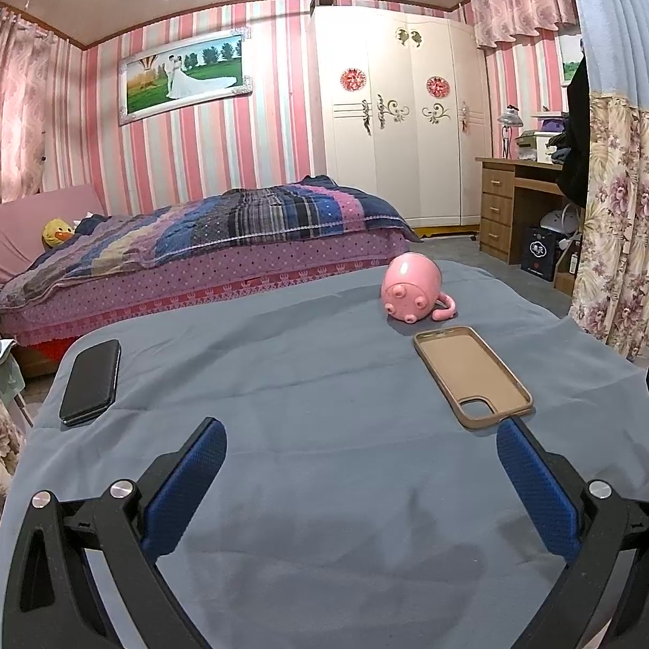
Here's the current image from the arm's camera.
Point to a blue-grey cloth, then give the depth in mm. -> <306, 394>, 308 mm
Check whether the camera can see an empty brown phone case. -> Yes
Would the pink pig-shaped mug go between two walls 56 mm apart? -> No
